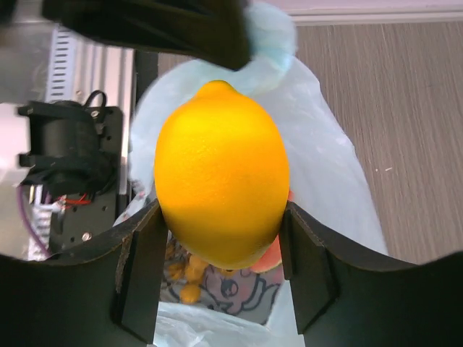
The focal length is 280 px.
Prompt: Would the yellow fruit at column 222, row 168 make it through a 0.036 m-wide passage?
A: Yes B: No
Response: B: No

